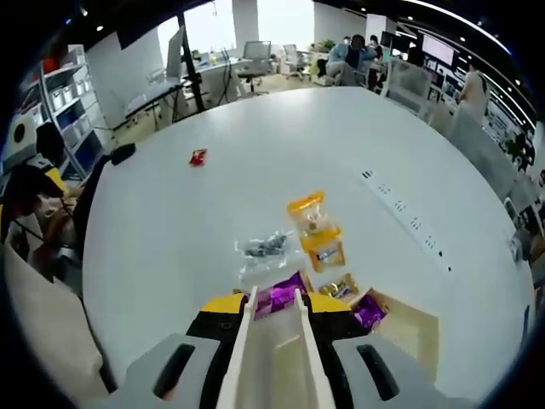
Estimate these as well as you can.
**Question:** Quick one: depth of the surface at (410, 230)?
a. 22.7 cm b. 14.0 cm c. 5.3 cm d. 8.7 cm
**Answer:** a

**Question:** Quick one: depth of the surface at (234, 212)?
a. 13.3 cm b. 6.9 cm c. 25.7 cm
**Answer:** c

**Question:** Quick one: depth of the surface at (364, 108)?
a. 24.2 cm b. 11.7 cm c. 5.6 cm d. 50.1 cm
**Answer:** d

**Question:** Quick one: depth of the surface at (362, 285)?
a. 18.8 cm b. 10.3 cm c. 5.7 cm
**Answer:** a

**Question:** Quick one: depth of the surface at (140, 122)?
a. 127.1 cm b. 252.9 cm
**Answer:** b

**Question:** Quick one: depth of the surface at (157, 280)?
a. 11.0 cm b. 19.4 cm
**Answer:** b

